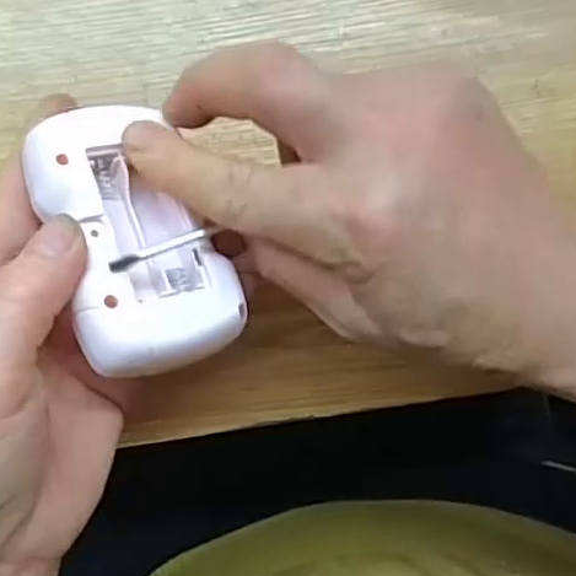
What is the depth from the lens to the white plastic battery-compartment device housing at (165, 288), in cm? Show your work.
Edges: (85, 107), (176, 369)
Real size parallel to the image plane ≈ 8.8 cm
Size in the image = √((176 − 85)² + (369 − 107)²) = 277 px
Focal length ≈ 740 px
Distance from the camera = focal length × real size ÷ size in the image = 740 × 8.8 ÷ 277 = 23.5 cm
